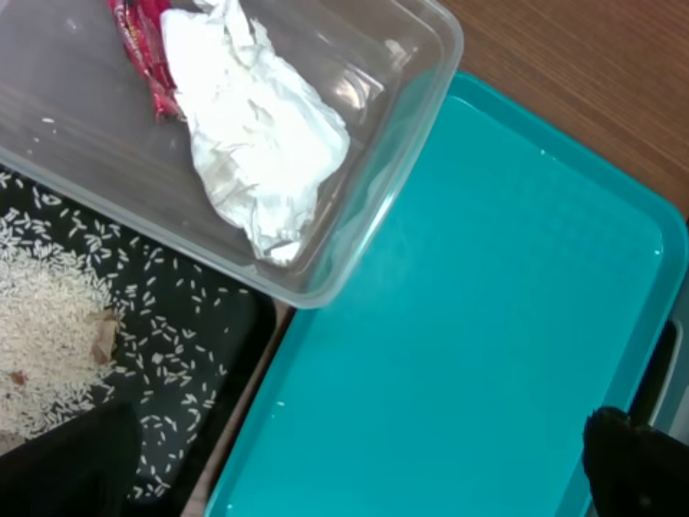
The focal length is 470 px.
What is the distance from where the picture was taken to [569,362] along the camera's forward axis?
398 millimetres

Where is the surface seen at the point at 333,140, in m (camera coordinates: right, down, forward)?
(-0.007, -0.081, 0.319)

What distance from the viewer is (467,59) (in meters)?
0.372

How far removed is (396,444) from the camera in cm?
36.8

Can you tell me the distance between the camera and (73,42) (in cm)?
31.0

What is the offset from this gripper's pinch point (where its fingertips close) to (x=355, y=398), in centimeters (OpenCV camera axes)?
(0.5, 7.4, 26.5)

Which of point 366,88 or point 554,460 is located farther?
point 554,460

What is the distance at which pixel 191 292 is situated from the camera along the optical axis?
0.333 meters

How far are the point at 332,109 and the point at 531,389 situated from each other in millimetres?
284

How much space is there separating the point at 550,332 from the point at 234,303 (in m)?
0.264

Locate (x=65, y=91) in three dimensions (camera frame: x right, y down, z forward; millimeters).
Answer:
(-182, -109, 310)

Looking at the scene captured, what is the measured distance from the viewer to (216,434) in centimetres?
33.7

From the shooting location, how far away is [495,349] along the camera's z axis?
38.3 centimetres

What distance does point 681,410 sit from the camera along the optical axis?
366mm

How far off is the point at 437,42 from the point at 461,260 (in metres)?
0.172

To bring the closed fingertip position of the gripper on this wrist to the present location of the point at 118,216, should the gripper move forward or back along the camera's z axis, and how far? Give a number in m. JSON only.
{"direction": "forward", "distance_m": 0.142}

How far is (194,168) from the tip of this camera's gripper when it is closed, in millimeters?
244

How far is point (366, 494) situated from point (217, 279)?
0.204m

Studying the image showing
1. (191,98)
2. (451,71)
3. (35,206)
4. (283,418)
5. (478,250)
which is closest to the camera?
(451,71)

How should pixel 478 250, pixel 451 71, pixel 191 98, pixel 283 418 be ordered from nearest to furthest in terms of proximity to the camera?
pixel 451 71 < pixel 191 98 < pixel 283 418 < pixel 478 250

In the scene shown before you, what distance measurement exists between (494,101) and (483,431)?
27.0cm

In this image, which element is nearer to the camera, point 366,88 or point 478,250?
point 366,88

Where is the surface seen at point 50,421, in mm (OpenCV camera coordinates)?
(-196, 109, 317)

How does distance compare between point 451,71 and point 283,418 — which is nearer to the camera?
point 451,71

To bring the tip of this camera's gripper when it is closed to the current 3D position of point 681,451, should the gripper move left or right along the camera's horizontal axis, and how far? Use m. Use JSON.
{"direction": "right", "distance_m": 0.049}

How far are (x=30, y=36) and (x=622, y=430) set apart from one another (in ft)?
1.239

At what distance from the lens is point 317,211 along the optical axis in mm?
342
